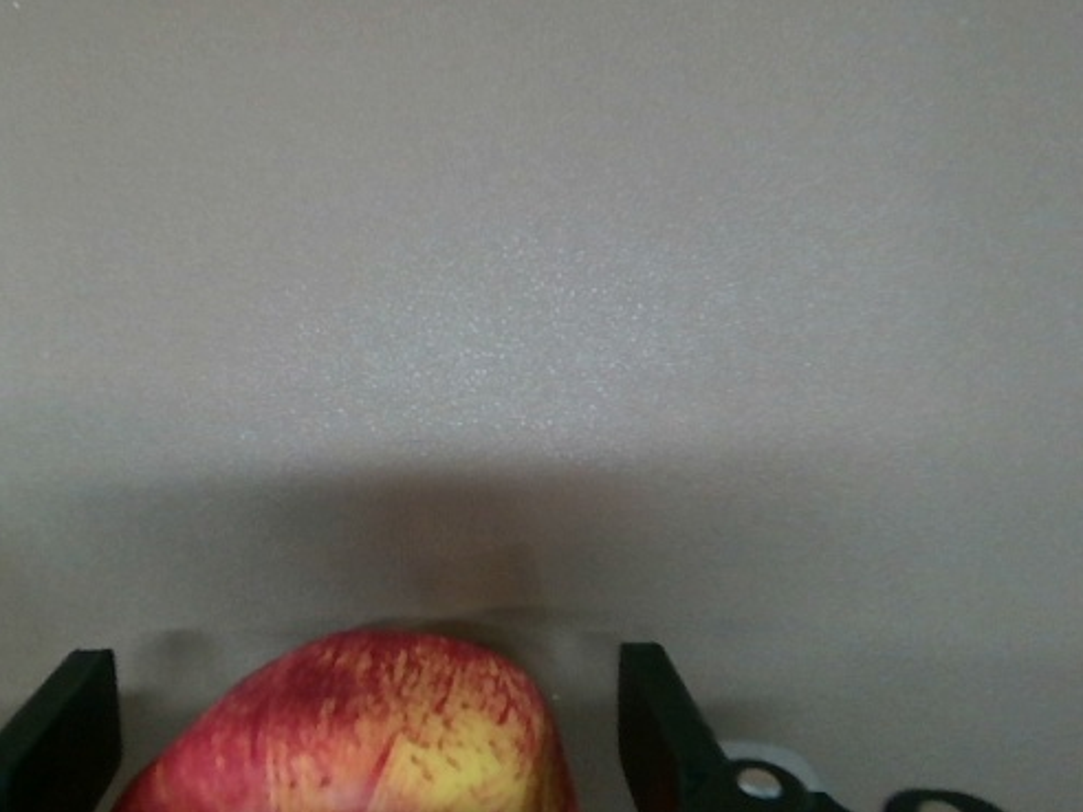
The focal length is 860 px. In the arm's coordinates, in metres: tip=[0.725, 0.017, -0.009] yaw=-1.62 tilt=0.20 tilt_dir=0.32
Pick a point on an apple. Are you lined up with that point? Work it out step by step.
Apple: at (344, 755)
Where the gripper would land: (373, 666)
Gap right in the image ≈ 0.003 m
Gap up in the image ≈ 0.002 m
Image right, in the arm's axes = (cos(yaw), sin(yaw)) = (cos(-1.62), sin(-1.62)) = (-0.049, -0.999)
Image up, in the arm's axes = (-sin(yaw), cos(yaw)) = (0.999, -0.049)
Move = gap right · image right + gap up · image up = 0.003 · (-0.049, -0.999) + 0.002 · (0.999, -0.049) = (0.002, -0.003) m
Goal = tip + move = (0.725, 0.017) + (0.002, -0.003) = (0.727, 0.014) m
Length of the move = √(0.002² + (-0.003)²) = 0.004 m
Lined up (within 0.02 m)? 0.004 < 0.02, so yes
